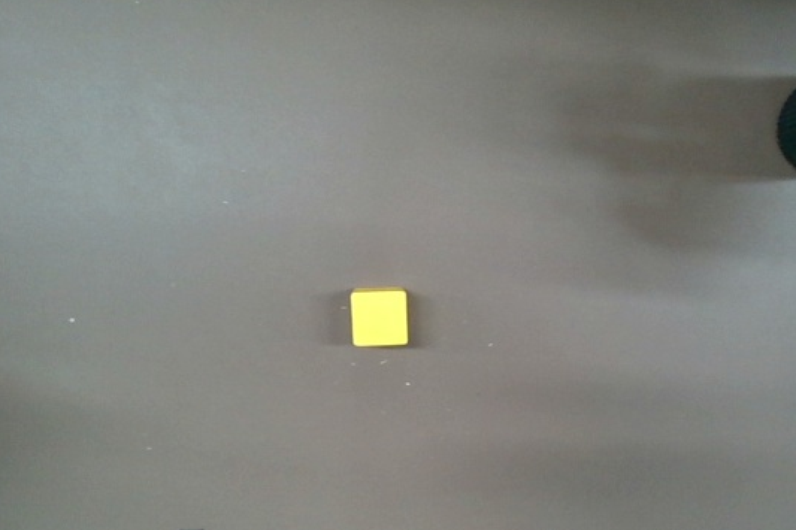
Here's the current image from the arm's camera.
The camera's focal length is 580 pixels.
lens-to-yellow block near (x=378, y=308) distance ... 52.9 cm.
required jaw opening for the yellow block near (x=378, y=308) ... 5.0 cm.
